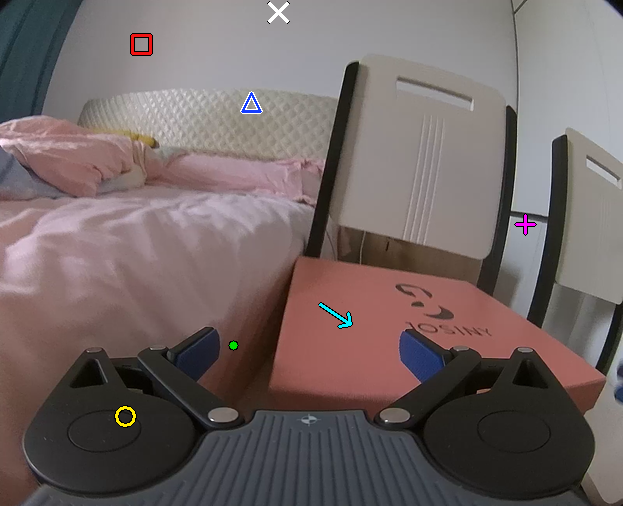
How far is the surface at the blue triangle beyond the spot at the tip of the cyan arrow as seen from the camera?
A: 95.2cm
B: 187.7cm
A

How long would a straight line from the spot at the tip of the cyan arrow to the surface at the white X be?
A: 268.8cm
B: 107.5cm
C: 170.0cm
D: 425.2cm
C

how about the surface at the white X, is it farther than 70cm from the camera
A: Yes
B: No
A

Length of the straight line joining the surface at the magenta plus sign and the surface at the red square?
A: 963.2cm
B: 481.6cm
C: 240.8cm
C

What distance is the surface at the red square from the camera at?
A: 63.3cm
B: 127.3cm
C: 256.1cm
B

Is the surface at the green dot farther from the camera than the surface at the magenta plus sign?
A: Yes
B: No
B

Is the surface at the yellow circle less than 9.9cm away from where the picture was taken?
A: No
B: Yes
B

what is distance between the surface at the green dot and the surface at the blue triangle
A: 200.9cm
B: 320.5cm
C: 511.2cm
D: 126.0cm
D

